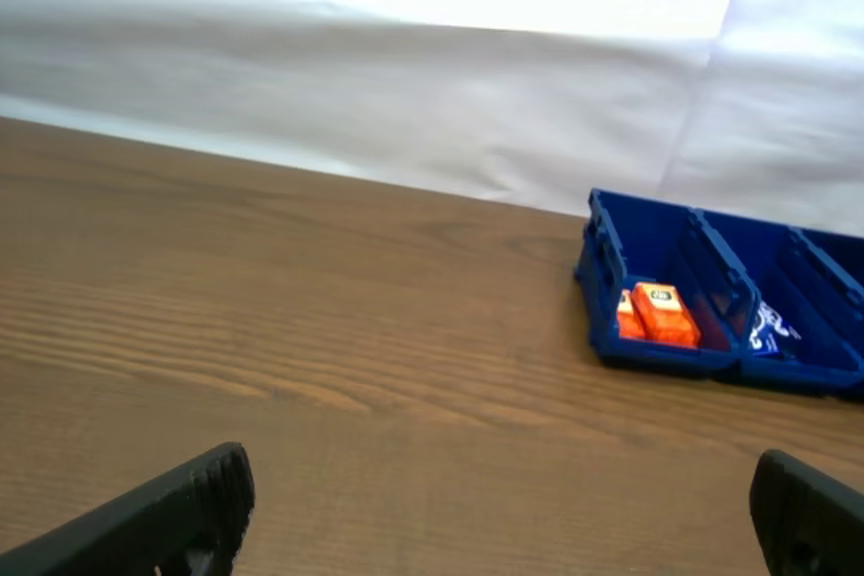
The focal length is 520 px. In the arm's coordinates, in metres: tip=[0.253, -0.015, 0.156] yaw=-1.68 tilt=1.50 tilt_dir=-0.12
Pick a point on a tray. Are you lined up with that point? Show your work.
Tray: pixel (596, 274)
Spot straight below the gripper: below the image
Offset right in the image ~ 0.087 m
Offset up in the image ~ 0.308 m
Image right, in the arm's axes = (cos(yaw), sin(yaw)) = (cos(-1.68), sin(-1.68)) = (-0.109, -0.994)
Image up, in the arm's axes = (-sin(yaw), cos(yaw)) = (0.994, -0.109)
Move = offset right * image right + offset up * image up = 0.087 * (-0.109, -0.994) + 0.308 * (0.994, -0.109) = (0.297, -0.120) m
New position = tip + move = (0.253, -0.015) + (0.297, -0.120) = (0.550, -0.135) m
Distance to move = sqrt(0.297**2 + (-0.120)**2) = 0.320 m
Lined up (within 0.02 m)? 0.320 >= 0.02, so no
